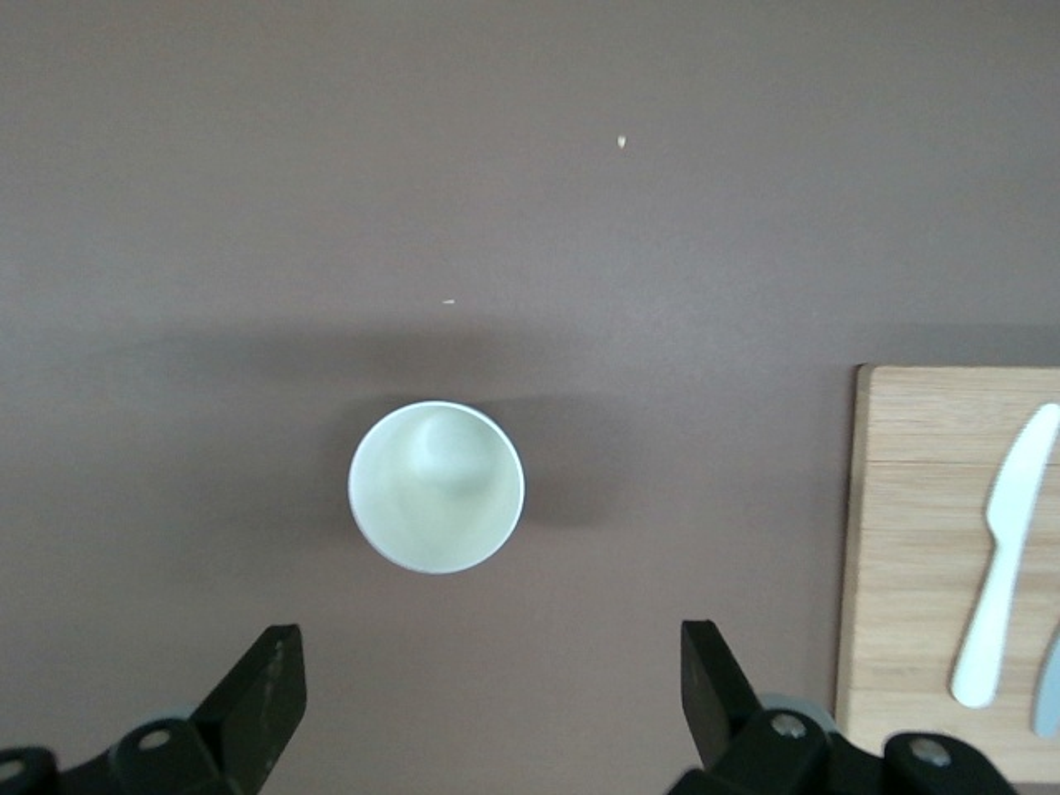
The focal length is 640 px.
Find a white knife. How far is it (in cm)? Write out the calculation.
Pixel: (1002, 572)
Edges: (965, 706), (1037, 407)
Apparent size = √((1037 - 965)² + (706 - 407)²) = 308 px
True size ≈ 16.9 cm
Depth = focal length × true size / apparent size = 640 × 16.9 / 308 = 35.1 cm
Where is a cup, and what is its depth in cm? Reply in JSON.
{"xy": [434, 484], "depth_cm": 34.8}
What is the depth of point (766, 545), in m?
0.358
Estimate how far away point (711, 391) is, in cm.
35.0
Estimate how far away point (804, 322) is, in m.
0.346
